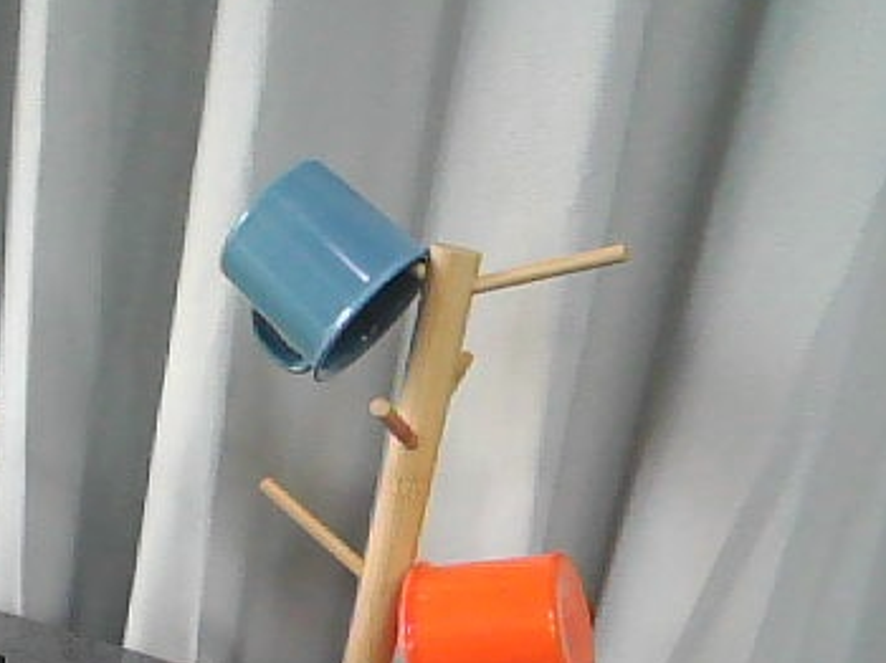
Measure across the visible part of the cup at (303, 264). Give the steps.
Physical span ≈ 8.0 cm
Endpoints: (243, 213), (384, 333)
Apparent span = √((384 − 243)² + (333 − 213)²) = 185 px
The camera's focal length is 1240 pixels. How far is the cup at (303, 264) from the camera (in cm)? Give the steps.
Depth = focal length × physical span ÷ apparent span = 1240 × 8.0 ÷ 185 = 53.6 cm
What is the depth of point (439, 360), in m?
0.53
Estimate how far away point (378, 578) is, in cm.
57.8
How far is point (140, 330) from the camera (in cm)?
73.9
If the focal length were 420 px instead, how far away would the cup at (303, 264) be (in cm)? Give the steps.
Depth = focal length × physical span ÷ apparent span = 420 × 8.0 ÷ 185 = 18.2 cm
